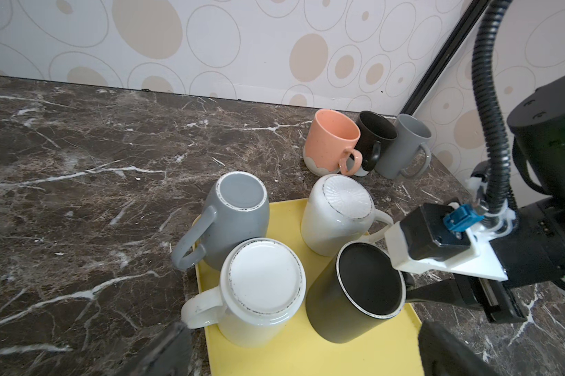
If the upside-down grey mug @ (x=240, y=210) stays put and the ribbed-base white mug @ (x=342, y=213) is nudged so they separate, which way is the ribbed-base white mug @ (x=342, y=213) nudged, right or left, as the camera sees it?
(a) right
(b) left
Answer:
a
If this photo were turned upside down, which would then appear higher in it: the plain white mug @ (x=260, y=284) or the ribbed-base white mug @ (x=342, y=213)?
(a) the plain white mug
(b) the ribbed-base white mug
Answer:
a
Sorting the ribbed-base white mug @ (x=342, y=213) and the upside-down grey mug @ (x=240, y=210) by pixel x in ascending order, which comes first, the ribbed-base white mug @ (x=342, y=213) or the upside-down grey mug @ (x=240, y=210)?
(a) the ribbed-base white mug
(b) the upside-down grey mug
Answer:
b
Trimming the image from the top edge downward, which of the upside-down grey mug @ (x=240, y=210) or the plain white mug @ (x=260, y=284) stays visible longer?
(a) the plain white mug
(b) the upside-down grey mug
Answer:
a
